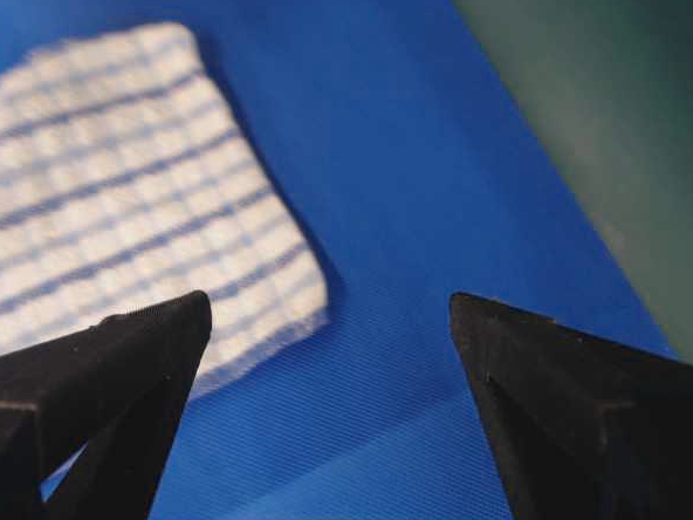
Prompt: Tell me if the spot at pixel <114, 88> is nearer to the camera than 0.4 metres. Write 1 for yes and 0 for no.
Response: 1

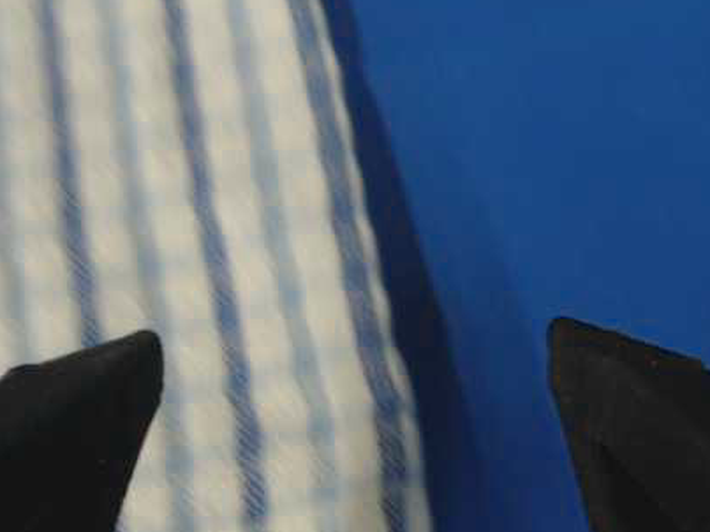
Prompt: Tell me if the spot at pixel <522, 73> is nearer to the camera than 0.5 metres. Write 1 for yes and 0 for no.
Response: 1

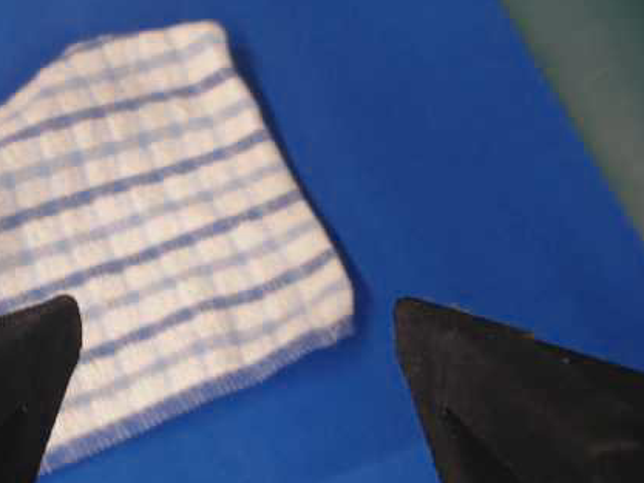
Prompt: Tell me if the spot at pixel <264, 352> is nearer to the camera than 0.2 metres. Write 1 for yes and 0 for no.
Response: 0

